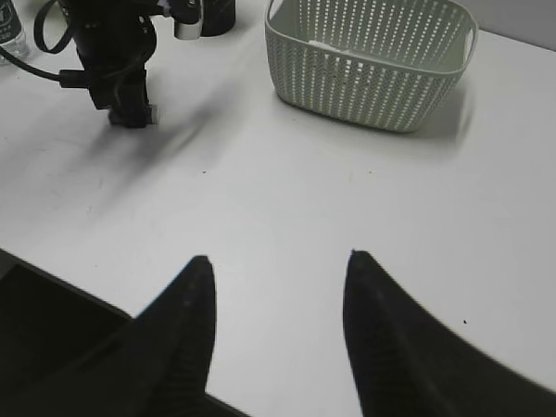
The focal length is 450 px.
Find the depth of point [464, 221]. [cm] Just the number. 42.2
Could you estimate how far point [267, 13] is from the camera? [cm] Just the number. 45.2
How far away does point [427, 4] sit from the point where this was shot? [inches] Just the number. 19.7
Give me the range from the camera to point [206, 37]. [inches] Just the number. 22.6
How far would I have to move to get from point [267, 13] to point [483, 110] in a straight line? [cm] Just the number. 26.8
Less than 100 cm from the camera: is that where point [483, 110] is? yes
